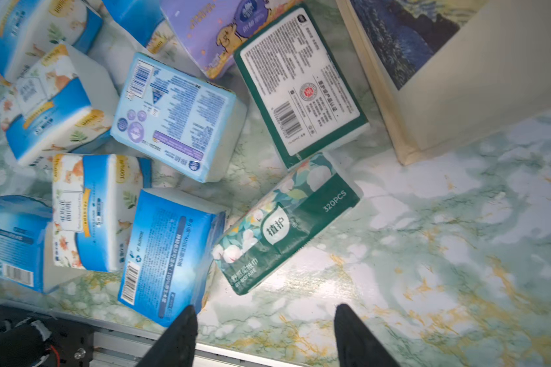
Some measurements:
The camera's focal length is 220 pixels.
Q1. What depth does the camera see the blue pack @ (8, 247) at? In cm, please. Roughly is fine. Just the number.
A1. 28

Q2. Is the bagged pack @ (98, 183) beyond where the jaws end up after a 9 centimeters advance along their pointing direction?
A2. yes

Q3. Which direction and how far sideways to align the fingertips with the green pack @ (310, 198)? In cm, please. Roughly is fine.
A3. right: 4

Q4. How much lateral travel brings the tool tip in line with the blue pack @ (8, 247)? In cm, please. Roughly is fine.
A4. left: 32

Q5. How far does the arm still need to advance before the fingertips are even with the green pack @ (310, 198)? In cm, please. Roughly is fine. Just the number.
A5. 11

